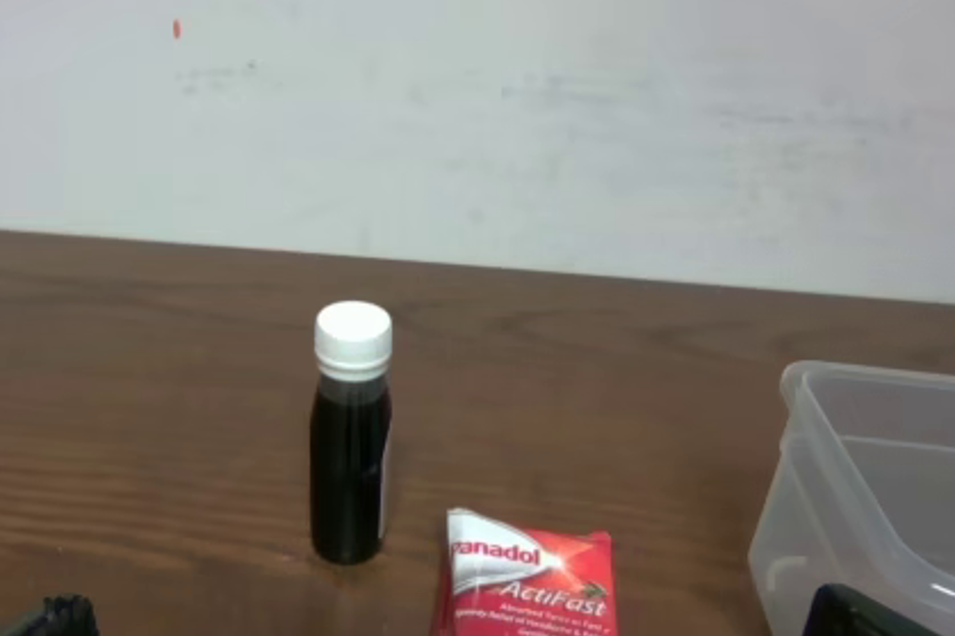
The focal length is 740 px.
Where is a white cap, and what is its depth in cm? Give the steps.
Position in the image: (354, 327)
Edge pixels: (353, 302), (353, 379)
Size in the image = 379 - 302 = 77 px
True size: about 3.0 cm
Depth = focal length * true size / size in the image = 740 * 3.0 / 77 = 28.8 cm
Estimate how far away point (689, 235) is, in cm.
58.4
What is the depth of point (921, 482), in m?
0.321
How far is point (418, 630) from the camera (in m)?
0.299
